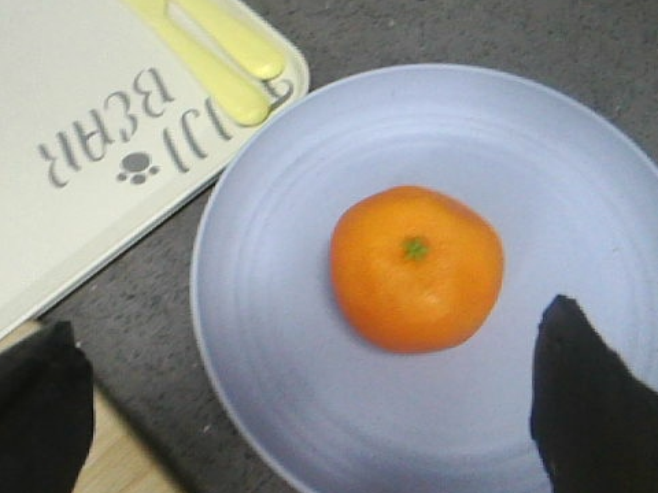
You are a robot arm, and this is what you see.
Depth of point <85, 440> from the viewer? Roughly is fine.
About 4 in.
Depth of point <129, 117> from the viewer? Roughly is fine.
About 14 in.
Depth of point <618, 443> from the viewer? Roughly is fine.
About 3 in.
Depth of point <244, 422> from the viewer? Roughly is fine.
About 11 in.
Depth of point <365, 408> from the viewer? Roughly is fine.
About 12 in.
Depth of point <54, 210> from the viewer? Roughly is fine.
About 13 in.
